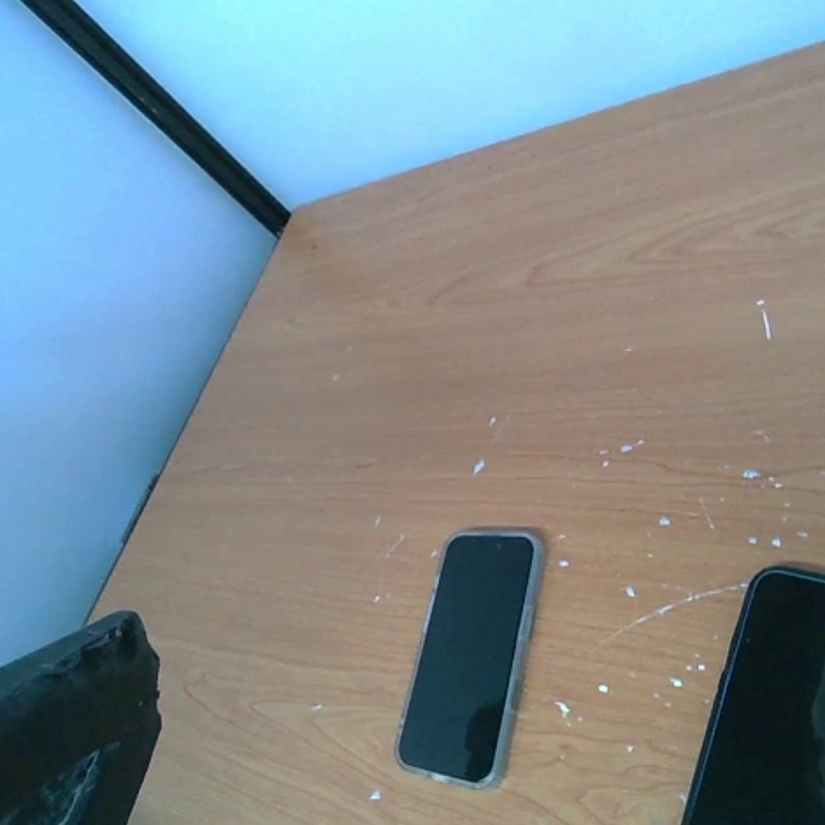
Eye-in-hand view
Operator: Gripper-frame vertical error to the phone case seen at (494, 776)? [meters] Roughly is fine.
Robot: For the arm to point straight at the phone case seen at (494, 776), its up/down shift in the gripper frame is 0.28 m down.
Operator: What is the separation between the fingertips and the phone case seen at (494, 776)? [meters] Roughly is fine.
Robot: The distance from the fingertips to the phone case seen at (494, 776) is 0.33 m.
